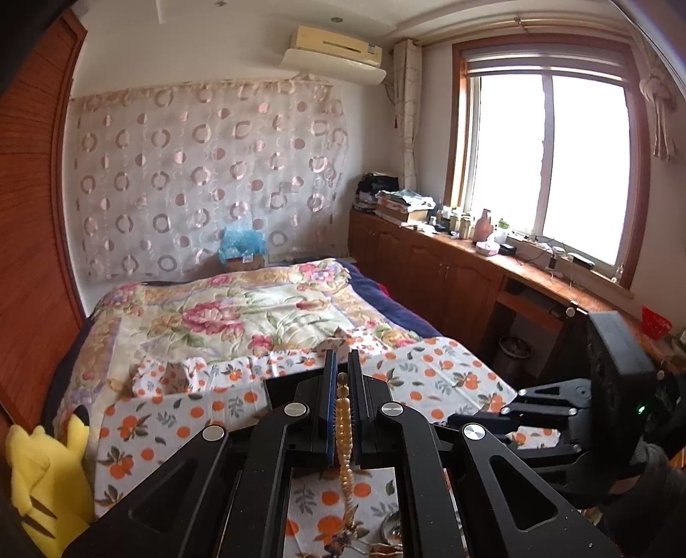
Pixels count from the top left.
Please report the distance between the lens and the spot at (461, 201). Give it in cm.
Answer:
187.6 centimetres
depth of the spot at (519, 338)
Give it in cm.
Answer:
147.4 centimetres
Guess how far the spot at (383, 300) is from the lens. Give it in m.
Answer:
1.296 metres
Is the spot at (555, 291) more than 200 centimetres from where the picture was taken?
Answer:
no
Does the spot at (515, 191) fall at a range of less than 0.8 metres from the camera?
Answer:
no
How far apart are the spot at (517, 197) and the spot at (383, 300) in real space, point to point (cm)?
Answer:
125.3 centimetres
